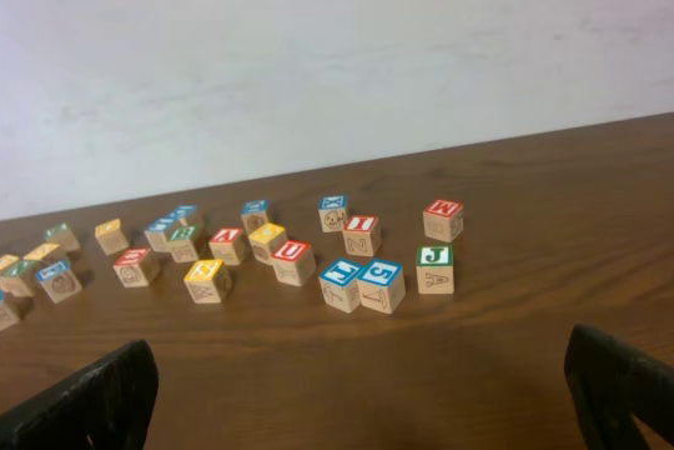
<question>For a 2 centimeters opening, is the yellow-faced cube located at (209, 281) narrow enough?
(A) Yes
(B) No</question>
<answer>B</answer>
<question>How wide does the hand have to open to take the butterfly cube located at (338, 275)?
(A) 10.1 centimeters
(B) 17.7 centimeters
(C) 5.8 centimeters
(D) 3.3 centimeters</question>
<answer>D</answer>
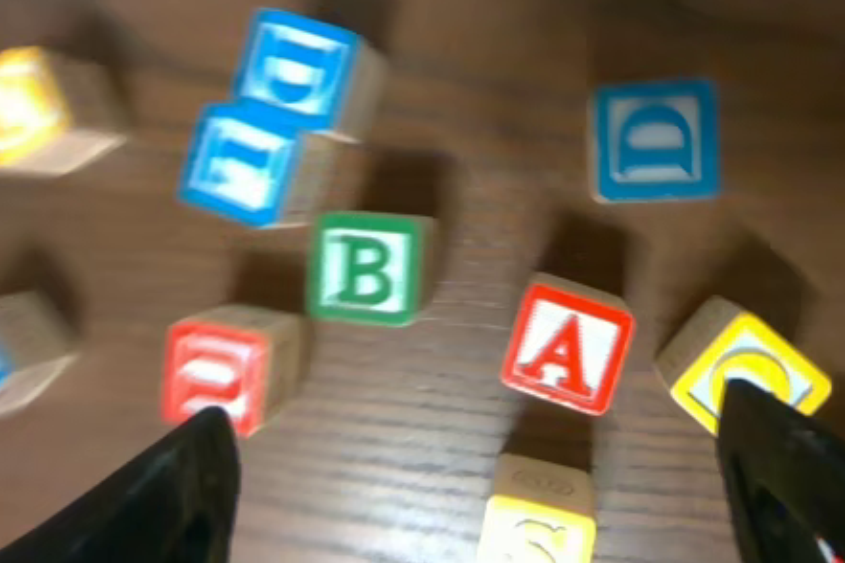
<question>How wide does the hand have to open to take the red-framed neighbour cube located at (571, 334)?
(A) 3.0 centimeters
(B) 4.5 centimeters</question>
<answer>A</answer>
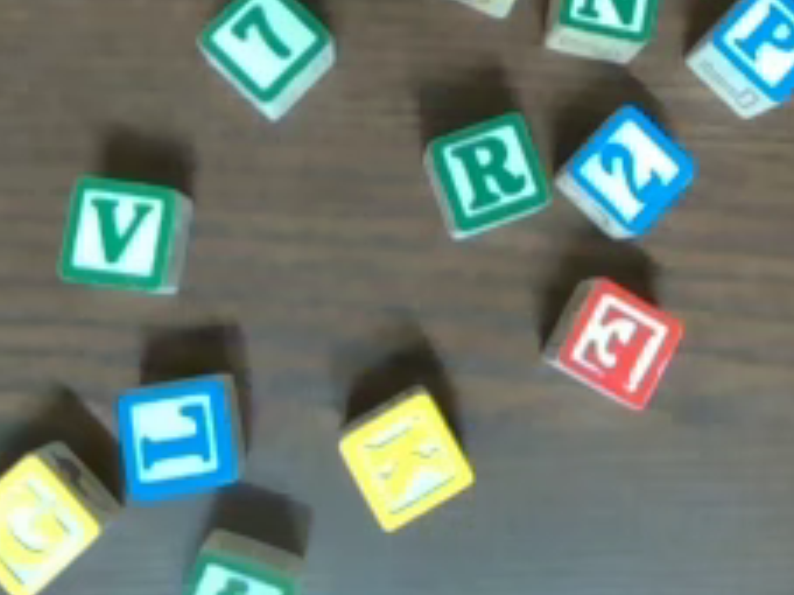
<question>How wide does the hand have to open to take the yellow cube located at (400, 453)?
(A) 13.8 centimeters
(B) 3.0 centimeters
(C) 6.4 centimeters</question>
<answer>B</answer>
